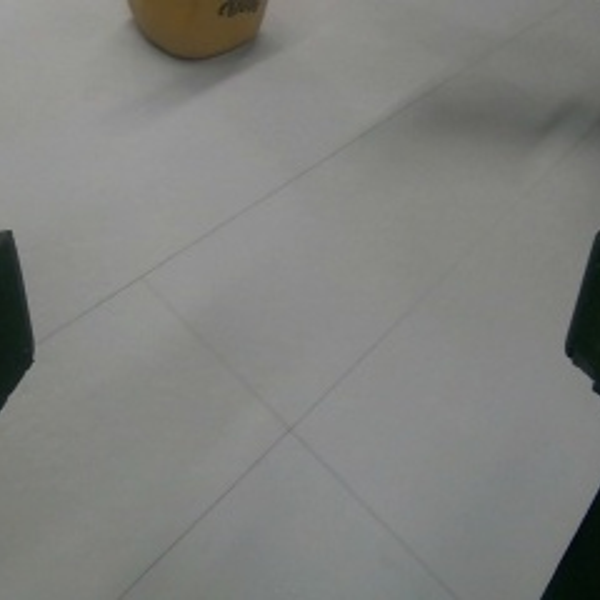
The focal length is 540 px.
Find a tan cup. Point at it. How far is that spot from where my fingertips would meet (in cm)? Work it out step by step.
Where the fingertips would meet: pixel (288, 276), depth ≈ 10.8 cm
Tan cup: pixel (196, 28), depth ≈ 30.6 cm
Ahead = object depth - fingertip depth = 30.6 - 10.8 = 19.8 cm
Right of the fingertips ≈ -4.4 cm
Down from the fingertips ≈ -14.9 cm
Total distance = sqrt(ahead^2 + right^2 + down^2) = sqrt(19.8^2 + (-4.4)^2 + (-14.9)^2) = 25.2 cm
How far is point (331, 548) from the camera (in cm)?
19.4
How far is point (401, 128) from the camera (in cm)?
33.2
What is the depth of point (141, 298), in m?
0.234
